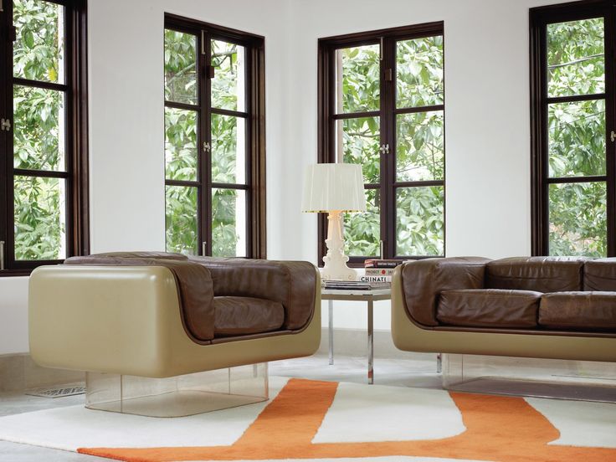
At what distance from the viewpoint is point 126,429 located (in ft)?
11.6

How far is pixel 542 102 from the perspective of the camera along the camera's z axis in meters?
5.90

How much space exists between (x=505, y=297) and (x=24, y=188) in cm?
275

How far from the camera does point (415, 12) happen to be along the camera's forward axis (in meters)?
6.30

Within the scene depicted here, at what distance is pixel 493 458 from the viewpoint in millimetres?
2982

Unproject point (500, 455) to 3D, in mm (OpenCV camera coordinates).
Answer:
(654, 762, 3023)

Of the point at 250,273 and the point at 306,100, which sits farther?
the point at 306,100

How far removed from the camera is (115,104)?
5473 millimetres

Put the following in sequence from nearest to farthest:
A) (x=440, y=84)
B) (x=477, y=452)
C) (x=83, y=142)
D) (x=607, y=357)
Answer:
(x=477, y=452), (x=607, y=357), (x=83, y=142), (x=440, y=84)

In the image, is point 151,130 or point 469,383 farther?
point 151,130

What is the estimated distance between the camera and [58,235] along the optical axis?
5.30 meters

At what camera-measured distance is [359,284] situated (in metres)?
5.15

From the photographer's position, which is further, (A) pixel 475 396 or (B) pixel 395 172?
(B) pixel 395 172

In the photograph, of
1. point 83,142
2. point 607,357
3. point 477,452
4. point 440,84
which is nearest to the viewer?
point 477,452

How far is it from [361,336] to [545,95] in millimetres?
2089

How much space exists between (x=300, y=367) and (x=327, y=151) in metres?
1.81

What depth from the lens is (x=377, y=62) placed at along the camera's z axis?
6570 millimetres

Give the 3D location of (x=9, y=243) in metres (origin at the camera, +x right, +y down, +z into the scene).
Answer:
(-1.68, 0.07, 5.01)

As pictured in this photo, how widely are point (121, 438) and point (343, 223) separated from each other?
3.62m

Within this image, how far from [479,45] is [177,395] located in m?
3.22

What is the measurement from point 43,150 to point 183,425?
7.55ft

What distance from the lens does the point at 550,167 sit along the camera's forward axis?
5.90 m

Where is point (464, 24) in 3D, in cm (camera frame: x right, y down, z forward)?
(106, -141, 608)
